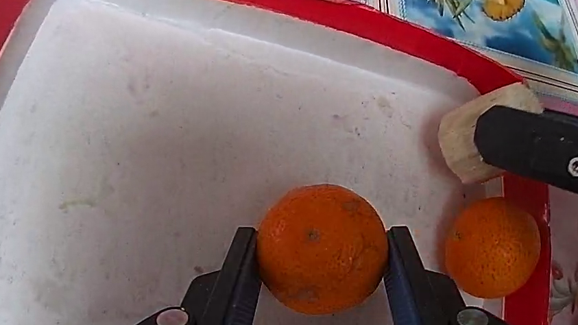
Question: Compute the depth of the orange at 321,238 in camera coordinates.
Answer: It's 10.4 centimeters away.

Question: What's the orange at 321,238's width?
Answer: 3.4 centimeters wide.

